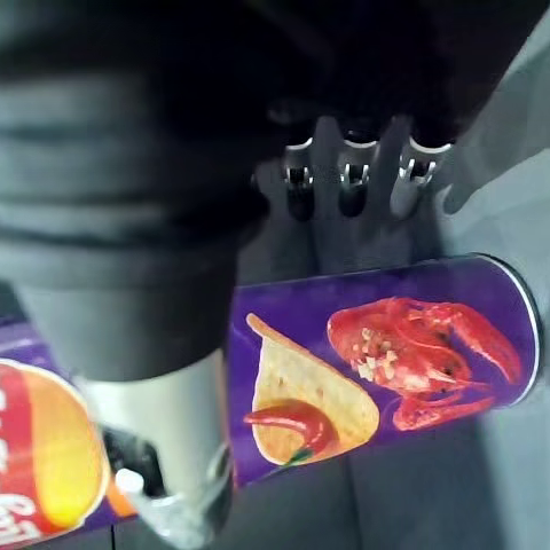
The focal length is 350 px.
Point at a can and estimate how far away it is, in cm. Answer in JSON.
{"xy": [346, 363], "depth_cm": 10.5}
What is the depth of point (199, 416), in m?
0.070
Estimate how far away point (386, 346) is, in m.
0.109
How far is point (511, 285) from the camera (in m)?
0.136
